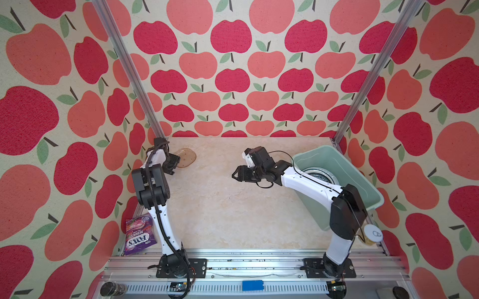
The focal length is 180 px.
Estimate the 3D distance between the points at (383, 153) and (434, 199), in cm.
27.6
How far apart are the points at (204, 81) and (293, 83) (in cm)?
47.7
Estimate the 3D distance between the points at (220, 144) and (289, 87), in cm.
54.6
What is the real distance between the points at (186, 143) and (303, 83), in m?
0.803
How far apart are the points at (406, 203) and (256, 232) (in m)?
0.634
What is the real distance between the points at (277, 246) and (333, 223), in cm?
38.8
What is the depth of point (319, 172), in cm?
96.3
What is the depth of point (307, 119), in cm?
116.4
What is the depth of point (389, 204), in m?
0.815
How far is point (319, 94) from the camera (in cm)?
102.8
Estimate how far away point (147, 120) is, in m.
1.099
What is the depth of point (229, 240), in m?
0.830
